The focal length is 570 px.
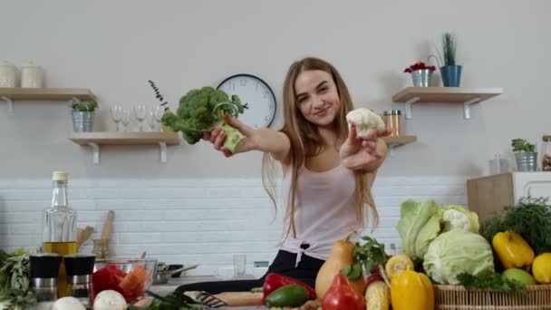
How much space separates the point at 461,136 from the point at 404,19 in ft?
2.98

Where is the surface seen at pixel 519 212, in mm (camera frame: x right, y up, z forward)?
(490, -116, 1149)

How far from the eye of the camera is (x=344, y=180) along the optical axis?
1894 millimetres

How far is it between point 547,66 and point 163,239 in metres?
2.94

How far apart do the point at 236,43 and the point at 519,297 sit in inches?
122

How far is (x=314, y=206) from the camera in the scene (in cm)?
190

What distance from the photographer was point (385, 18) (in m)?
4.00

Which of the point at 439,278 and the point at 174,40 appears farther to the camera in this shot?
the point at 174,40

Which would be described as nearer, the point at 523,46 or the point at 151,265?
the point at 151,265

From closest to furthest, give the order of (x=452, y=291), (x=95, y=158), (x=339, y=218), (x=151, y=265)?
1. (x=452, y=291)
2. (x=151, y=265)
3. (x=339, y=218)
4. (x=95, y=158)

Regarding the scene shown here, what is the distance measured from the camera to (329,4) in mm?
3979

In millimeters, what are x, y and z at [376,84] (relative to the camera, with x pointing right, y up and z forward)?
(693, 482, 3926)

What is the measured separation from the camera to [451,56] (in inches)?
150

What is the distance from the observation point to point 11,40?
374 centimetres

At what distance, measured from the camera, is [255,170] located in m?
3.82

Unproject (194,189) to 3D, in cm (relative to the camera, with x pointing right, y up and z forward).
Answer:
(-53, -23, 376)

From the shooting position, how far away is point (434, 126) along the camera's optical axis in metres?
3.95

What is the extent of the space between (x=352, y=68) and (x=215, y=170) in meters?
1.17

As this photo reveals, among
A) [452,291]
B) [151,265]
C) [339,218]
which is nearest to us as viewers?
[452,291]

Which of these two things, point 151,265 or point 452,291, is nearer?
point 452,291

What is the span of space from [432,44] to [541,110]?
35.3 inches

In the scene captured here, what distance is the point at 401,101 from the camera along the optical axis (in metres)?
3.91

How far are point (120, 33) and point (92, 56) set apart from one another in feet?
0.79
